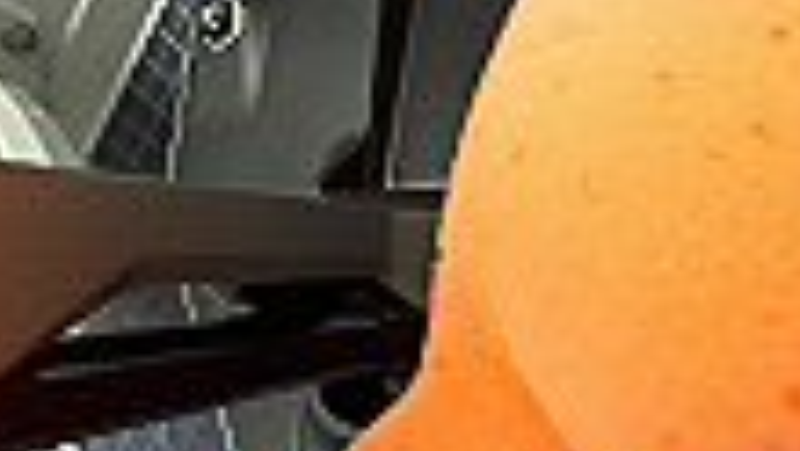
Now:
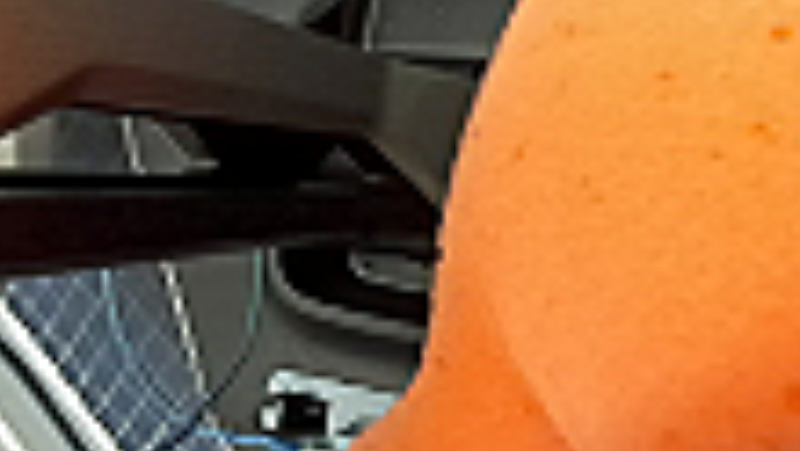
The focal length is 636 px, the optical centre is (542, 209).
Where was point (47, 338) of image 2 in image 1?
out of view
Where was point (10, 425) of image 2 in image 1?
out of view
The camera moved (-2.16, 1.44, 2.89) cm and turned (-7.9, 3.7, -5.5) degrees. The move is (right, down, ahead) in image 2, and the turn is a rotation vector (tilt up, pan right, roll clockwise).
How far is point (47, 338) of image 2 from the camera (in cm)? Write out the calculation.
Match in image 1: out of view, so can't triangulate
Estimated depth ≈ 99.2 cm
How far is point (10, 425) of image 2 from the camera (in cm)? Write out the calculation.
Match in image 1: out of view, so can't triangulate
Estimated depth ≈ 96.9 cm
